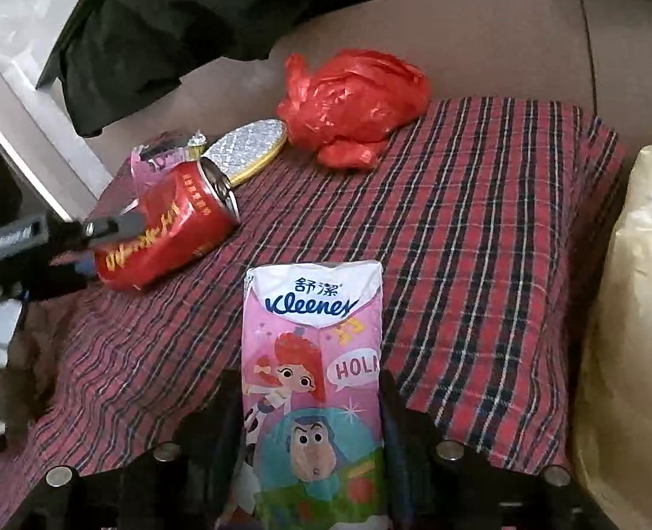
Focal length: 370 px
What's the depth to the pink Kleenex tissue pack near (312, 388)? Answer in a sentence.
In camera coordinates, the pink Kleenex tissue pack near (312, 388) has a depth of 102 mm.
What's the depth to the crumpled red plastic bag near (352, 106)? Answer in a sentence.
In camera coordinates, the crumpled red plastic bag near (352, 106) has a depth of 214 mm.
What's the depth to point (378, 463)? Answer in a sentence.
In camera coordinates, point (378, 463) has a depth of 90 mm.
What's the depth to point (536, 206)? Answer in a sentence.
In camera coordinates, point (536, 206) has a depth of 158 mm.
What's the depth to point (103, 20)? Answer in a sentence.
In camera coordinates, point (103, 20) has a depth of 338 mm.
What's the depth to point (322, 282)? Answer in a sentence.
In camera coordinates, point (322, 282) has a depth of 120 mm.
